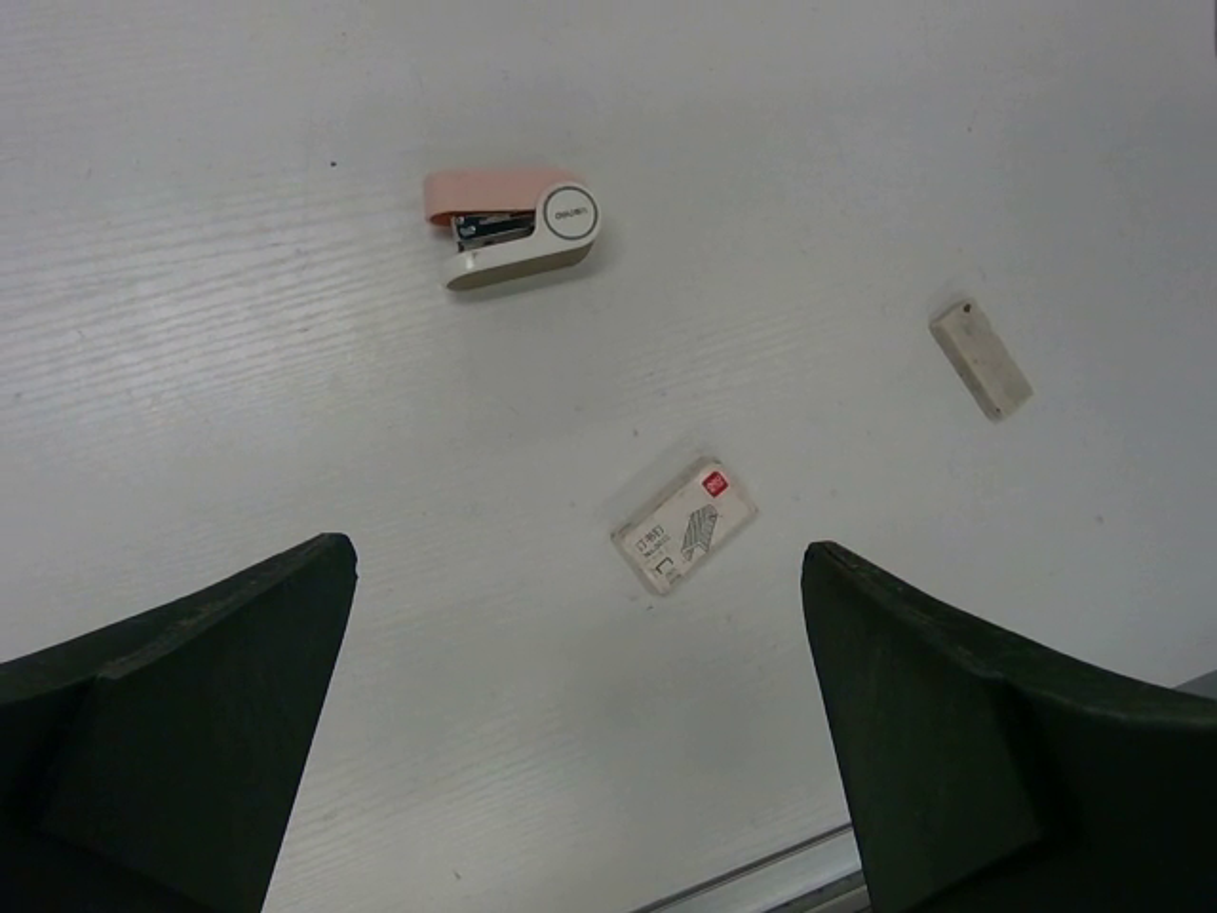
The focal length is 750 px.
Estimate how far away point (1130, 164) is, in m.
0.359
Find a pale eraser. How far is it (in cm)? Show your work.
Position in the image: (704, 508)
Edge pixels: (634, 568), (737, 480)
Span in pixels = √((737 − 634)² + (568 − 480)²) = 135 px
Physical span ≈ 5.5 cm
Distance from the camera = focal length × physical span / span in pixels = 750 × 5.5 / 135 = 30.6 cm
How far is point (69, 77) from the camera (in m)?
0.271
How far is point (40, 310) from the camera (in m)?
0.268
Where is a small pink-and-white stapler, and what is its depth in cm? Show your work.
Position in the image: (521, 223)
Edge pixels: (452, 231), (592, 198)
Span in pixels = √((592 − 452)² + (231 − 198)²) = 144 px
Physical span ≈ 5.5 cm
Distance from the camera = focal length × physical span / span in pixels = 750 × 5.5 / 144 = 28.6 cm
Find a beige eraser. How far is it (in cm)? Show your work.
Position in the image: (985, 369)
Edge pixels: (947, 309), (1014, 410)
Span in pixels = √((1014 − 947)² + (410 − 309)²) = 121 px
Physical span ≈ 5.7 cm
Distance from the camera = focal length × physical span / span in pixels = 750 × 5.7 / 121 = 35.3 cm
